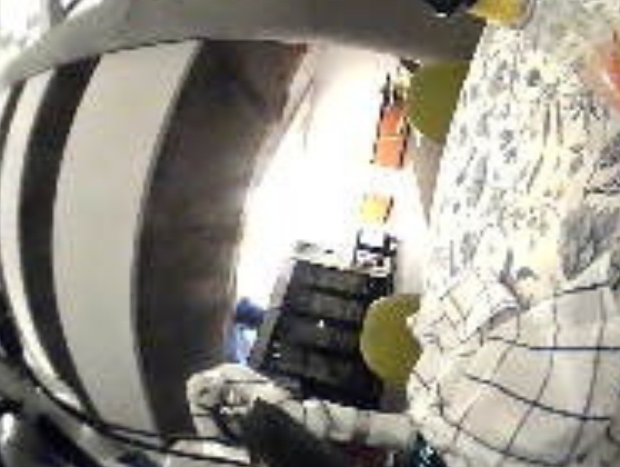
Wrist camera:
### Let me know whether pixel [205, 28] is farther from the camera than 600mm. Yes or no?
Yes

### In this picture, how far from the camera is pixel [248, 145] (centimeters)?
269.0cm

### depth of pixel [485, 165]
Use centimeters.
41.1cm

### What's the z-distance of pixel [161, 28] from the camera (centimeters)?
142.3cm

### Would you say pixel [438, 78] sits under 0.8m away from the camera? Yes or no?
No

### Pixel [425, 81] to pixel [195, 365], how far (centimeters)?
349.6cm

